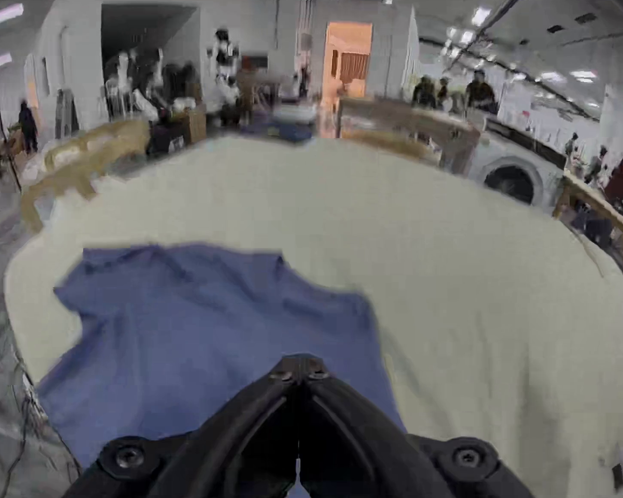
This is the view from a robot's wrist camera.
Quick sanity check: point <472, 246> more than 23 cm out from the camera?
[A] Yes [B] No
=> A
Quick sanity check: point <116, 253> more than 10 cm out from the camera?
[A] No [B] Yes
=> B
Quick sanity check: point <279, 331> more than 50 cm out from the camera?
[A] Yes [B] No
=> B
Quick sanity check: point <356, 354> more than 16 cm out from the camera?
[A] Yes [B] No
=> A
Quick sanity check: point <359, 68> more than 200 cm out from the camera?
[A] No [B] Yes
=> B
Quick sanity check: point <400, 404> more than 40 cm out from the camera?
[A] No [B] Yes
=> A
